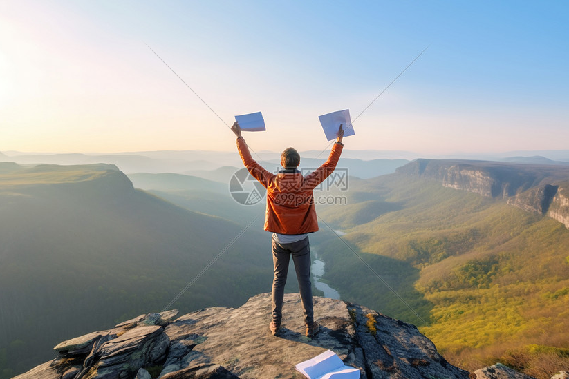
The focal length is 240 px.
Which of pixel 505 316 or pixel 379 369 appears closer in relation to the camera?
pixel 379 369

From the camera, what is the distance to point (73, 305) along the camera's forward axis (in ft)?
154

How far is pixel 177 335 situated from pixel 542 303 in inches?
2856

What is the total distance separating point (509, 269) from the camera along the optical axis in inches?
2736

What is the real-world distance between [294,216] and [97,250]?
7410 centimetres

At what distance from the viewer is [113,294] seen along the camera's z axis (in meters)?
50.8

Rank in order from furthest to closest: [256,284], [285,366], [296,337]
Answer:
[256,284], [296,337], [285,366]

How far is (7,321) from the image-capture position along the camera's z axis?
42166 mm

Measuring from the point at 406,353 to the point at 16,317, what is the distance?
210 ft

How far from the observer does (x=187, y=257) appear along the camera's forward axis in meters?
76.7

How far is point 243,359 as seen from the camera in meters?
5.74

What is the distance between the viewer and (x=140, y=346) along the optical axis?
6334mm

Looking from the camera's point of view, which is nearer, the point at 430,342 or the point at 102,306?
the point at 430,342

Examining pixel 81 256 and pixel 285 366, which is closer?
pixel 285 366

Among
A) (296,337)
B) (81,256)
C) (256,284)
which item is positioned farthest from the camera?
(256,284)

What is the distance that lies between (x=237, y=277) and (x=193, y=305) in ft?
67.4

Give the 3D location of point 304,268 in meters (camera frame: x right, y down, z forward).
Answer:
(0.50, 1.96, 6.05)

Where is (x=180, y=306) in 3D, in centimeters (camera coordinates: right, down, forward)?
(-2255, 2533, 5333)

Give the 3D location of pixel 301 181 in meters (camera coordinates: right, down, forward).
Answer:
(0.41, -0.19, 5.70)

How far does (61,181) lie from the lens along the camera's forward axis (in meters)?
78.7

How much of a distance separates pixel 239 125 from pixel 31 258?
68267mm

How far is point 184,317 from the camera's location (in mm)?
9397

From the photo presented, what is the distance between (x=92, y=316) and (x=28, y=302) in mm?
10512
